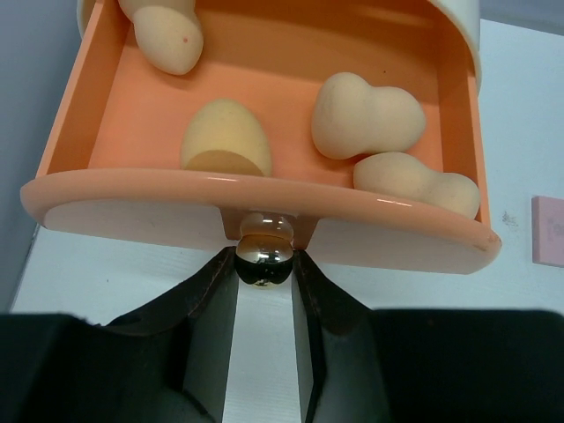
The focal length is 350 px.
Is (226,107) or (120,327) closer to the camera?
(120,327)

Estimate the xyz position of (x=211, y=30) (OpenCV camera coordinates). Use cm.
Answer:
(-3.7, -10.4, 19.1)

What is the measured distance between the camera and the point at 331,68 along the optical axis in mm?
193

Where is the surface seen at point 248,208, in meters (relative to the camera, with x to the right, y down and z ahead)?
(-0.009, -0.003, 0.107)

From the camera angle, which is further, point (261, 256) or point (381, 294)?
point (381, 294)

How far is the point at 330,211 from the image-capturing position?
10.6 centimetres

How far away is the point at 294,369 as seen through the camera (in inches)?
12.77

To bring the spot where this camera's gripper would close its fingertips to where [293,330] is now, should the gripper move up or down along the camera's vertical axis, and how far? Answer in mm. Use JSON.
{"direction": "down", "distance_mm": 93}

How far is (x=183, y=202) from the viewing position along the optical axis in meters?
0.105

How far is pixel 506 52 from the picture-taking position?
16.71 inches

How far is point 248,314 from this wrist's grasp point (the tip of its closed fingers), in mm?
202

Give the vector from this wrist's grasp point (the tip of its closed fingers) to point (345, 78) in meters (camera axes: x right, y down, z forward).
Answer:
(0.036, -0.080, 0.008)

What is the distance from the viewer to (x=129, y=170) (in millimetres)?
104

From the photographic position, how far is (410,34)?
196 millimetres

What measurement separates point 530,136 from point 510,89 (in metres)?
0.063

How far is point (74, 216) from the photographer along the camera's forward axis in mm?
129

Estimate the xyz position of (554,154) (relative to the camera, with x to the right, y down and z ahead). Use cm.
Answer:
(32.1, -7.2, 39.5)

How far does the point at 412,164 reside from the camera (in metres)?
0.157

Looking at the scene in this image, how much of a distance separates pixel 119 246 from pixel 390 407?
35.4 cm

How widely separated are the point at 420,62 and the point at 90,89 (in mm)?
174

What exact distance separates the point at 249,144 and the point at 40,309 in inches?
11.78

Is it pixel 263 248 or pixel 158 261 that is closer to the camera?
pixel 263 248

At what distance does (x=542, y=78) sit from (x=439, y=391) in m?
0.531

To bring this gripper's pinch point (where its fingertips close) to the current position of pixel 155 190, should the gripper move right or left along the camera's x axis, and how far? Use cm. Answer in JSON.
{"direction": "left", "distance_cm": 3.1}

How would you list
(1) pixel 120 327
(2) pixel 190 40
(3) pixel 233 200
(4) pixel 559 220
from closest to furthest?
(1) pixel 120 327, (3) pixel 233 200, (2) pixel 190 40, (4) pixel 559 220

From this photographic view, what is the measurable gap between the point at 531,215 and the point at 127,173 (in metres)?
0.424

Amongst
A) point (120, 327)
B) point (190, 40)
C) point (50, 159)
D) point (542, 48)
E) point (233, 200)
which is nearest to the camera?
point (120, 327)
